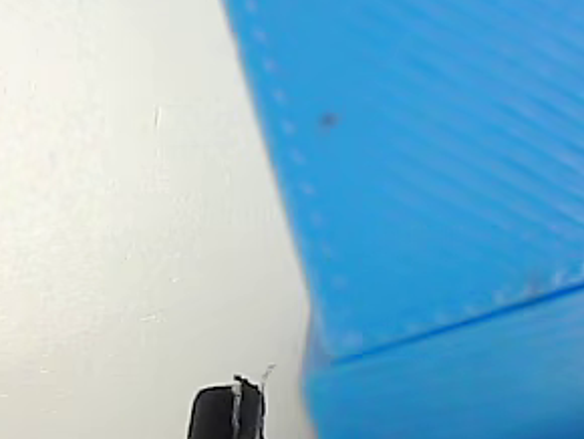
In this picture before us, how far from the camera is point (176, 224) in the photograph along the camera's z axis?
16.0 centimetres

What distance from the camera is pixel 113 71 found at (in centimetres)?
15.9

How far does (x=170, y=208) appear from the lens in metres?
0.160

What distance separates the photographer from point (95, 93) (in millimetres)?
159

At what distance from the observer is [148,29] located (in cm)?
15.8

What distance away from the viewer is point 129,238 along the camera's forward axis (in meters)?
0.161

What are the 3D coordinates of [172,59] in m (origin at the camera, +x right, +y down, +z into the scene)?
(-0.014, -0.018, 0.158)

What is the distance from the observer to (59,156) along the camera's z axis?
0.526 ft

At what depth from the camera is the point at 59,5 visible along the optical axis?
0.520ft

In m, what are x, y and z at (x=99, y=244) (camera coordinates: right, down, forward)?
(-0.022, 0.003, 0.161)

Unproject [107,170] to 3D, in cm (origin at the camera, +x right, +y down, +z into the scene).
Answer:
(-2.1, -0.6, 16.0)

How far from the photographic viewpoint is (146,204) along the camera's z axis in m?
0.160
